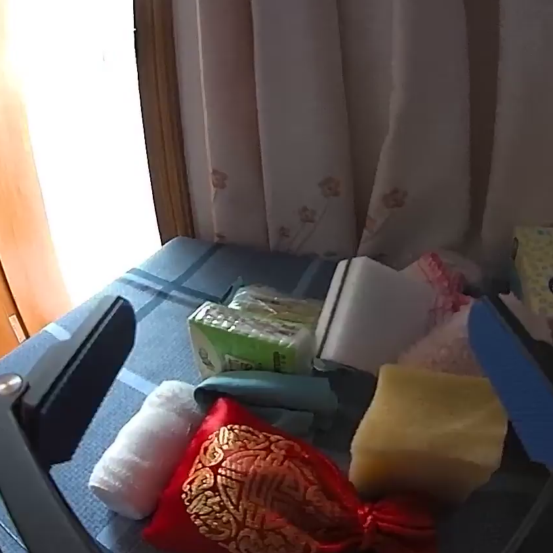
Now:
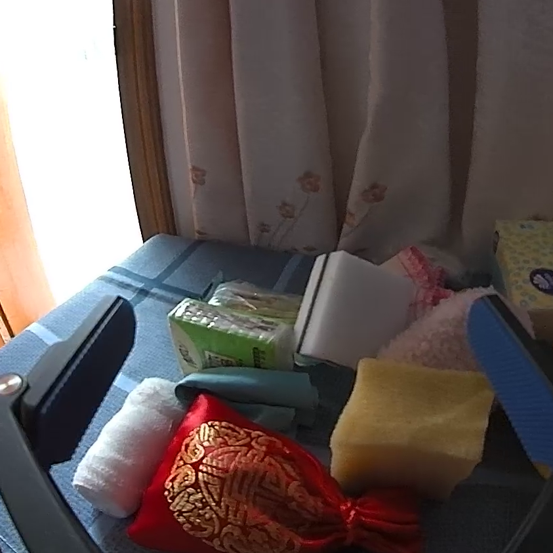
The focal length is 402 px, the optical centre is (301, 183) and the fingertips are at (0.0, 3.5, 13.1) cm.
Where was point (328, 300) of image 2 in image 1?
[350, 305]
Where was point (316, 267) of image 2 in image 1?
[338, 273]
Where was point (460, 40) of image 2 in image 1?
[480, 46]
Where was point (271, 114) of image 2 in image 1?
[294, 118]
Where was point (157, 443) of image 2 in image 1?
[176, 445]
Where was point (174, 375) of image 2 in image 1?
[192, 378]
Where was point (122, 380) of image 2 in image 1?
[139, 382]
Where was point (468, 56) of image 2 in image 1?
[488, 62]
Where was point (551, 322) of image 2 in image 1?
out of view
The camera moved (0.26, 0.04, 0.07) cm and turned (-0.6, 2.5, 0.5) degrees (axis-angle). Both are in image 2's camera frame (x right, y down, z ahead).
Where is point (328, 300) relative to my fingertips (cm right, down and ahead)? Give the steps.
Same point in image 1: (350, 305)
Lens distortion: small
Without the rotation = (350, 305) rotated by (0.6, -2.5, -0.5) degrees = (333, 300)
Disparity in x = 333 − 328 = 5 px, too small to triangulate
Estimated depth ≈ 19.1 cm
Right of the camera = (x − centre x) × depth ÷ focal length = (328 − 301) × 19.1 ÷ 402 = 1.3 cm
Down from the camera = (y − centre y) × depth ÷ focal length = (300 − 183) × 19.1 ÷ 402 = 5.6 cm
Offset = (right, down, depth) − fingertips = (1.3, 5.6, 19.1) − (0.0, 3.5, 13.1) = (1.3, 2.1, 6.0) cm
Would the fingertips close on that exact spot? no
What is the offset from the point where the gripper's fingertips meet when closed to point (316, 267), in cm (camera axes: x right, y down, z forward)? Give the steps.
Same point in image 1: (338, 273)
Lens distortion: small
Without the rotation = (338, 273) rotated by (0.6, -2.5, -0.5) degrees = (321, 268)
Disparity in x = 321 − 316 = 5 px, too small to triangulate
Estimated depth ≈ 21.5 cm
Right of the camera = (x − centre x) × depth ÷ focal length = (316 − 301) × 21.5 ÷ 402 = 0.8 cm
Down from the camera = (y − centre y) × depth ÷ focal length = (267 − 183) × 21.5 ÷ 402 = 4.5 cm
Offset = (right, down, depth) − fingertips = (0.8, 4.5, 21.5) − (0.0, 3.5, 13.1) = (0.8, 1.0, 8.4) cm
Would the fingertips close on that exact spot? no
